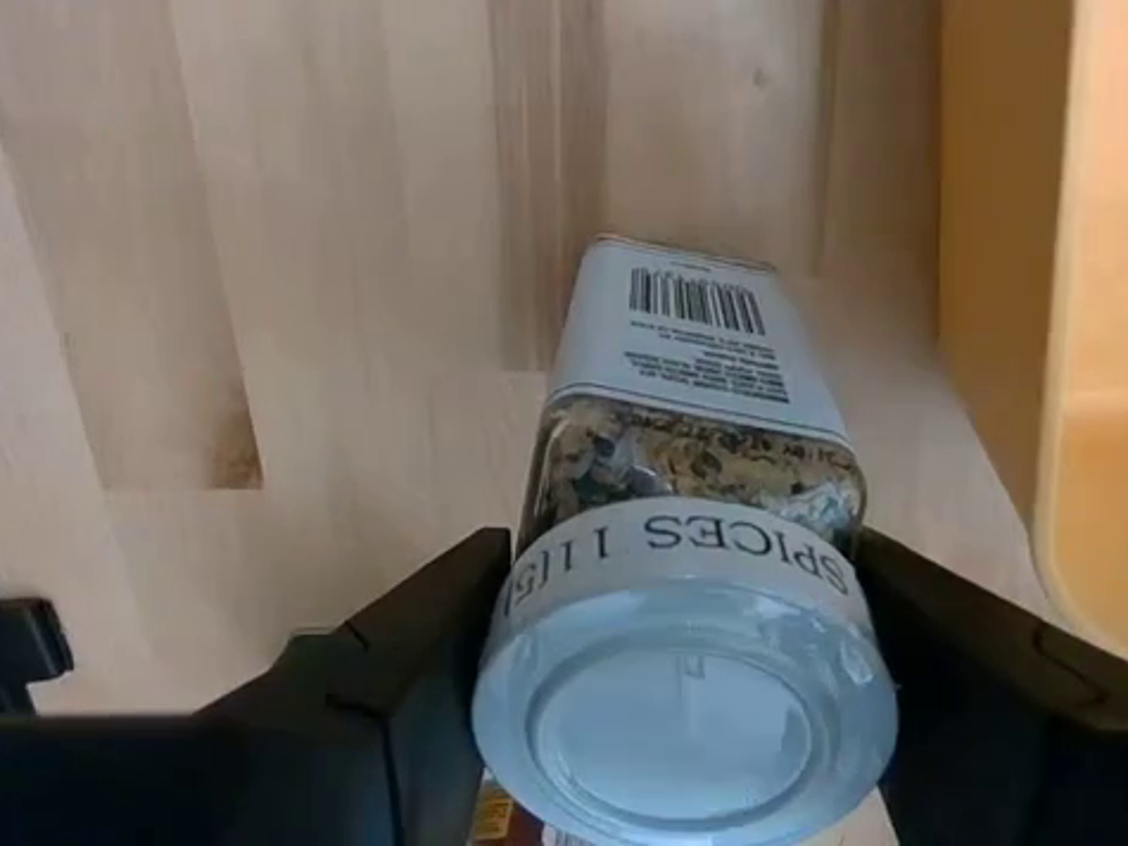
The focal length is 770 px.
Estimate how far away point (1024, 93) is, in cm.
10.9
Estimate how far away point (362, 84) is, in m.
0.166
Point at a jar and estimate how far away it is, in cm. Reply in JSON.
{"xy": [689, 711], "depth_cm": 7.8}
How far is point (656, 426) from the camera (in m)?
0.093
